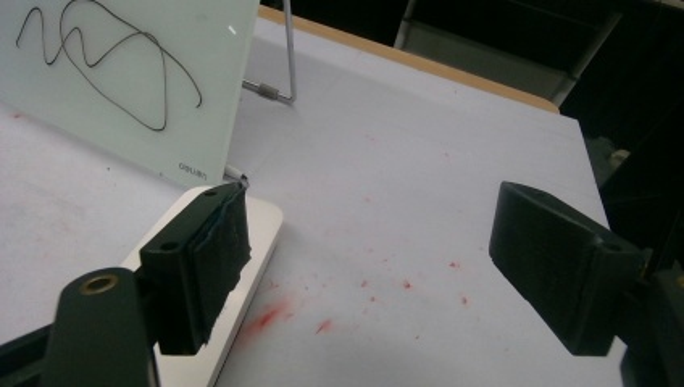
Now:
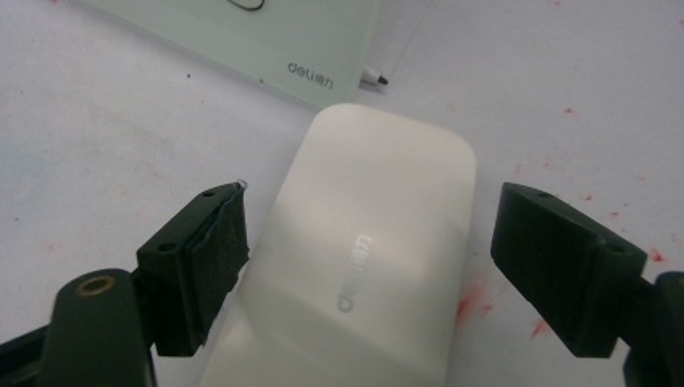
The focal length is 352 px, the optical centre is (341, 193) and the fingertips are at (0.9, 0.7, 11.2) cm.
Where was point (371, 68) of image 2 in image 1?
[237, 169]
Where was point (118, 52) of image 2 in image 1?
[58, 151]
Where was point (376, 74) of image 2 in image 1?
[240, 173]
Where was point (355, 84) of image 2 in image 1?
[220, 176]
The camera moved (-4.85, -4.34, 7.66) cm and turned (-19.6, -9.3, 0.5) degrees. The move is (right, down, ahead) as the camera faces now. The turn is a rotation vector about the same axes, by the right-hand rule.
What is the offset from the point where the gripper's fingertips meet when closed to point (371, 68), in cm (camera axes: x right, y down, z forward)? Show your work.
Same point in image 1: (237, 169)
Lens distortion: small
Corrected for the turn = (237, 169) rotated by (19.6, 9.3, -0.5) degrees = (290, 44)
Parallax in x = 290 − 371 = -81 px
Pixels from centre = 290 − 341 = -51 px
Depth = (focal length × move right − pixels from centre × move ahead) / parallax = (352 × (-4.85) − (-51) × 7.66) / (-81) = (-1707.2 − (-390.66)) / (-81) = -1316.54 / (-81) = 16.3 cm
Right of the camera = (x − centre x) × depth / focal length = (371 − 341) × 16.3 / 352 = 1.4 cm
Down from the camera = (y − centre y) × depth / focal length = (68 − 193) × 16.3 / 352 = -5.8 cm
From the fingertips = (right, down, depth) − fingertips = (1.4, -5.8, 16.3) − (0.9, 0.7, 11.2) = (0.5, -6.5, 5.1) cm
Between the fingers? no
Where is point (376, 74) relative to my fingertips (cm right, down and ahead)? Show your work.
Same point in image 1: (240, 173)
Lens distortion: small
Corrected for the turn = (240, 173) rotated by (19.6, 9.3, -0.5) degrees = (294, 48)
Parallax in x = 294 − 376 = -82 px
Pixels from centre = 294 − 341 = -47 px
Depth = (focal length × move right − pixels from centre × move ahead) / parallax = (352 × (-4.85) − (-47) × 7.66) / (-82) = (-1707.2 − (-360.02)) / (-82) = -1347.18 / (-82) = 16.4 cm
Right of the camera = (x − centre x) × depth / focal length = (376 − 341) × 16.4 / 352 = 1.6 cm
Down from the camera = (y − centre y) × depth / focal length = (74 − 193) × 16.4 / 352 = -5.5 cm
From the fingertips = (right, down, depth) − fingertips = (1.6, -5.5, 16.4) − (0.9, 0.7, 11.2) = (0.7, -6.2, 5.2) cm
Between the fingers? no
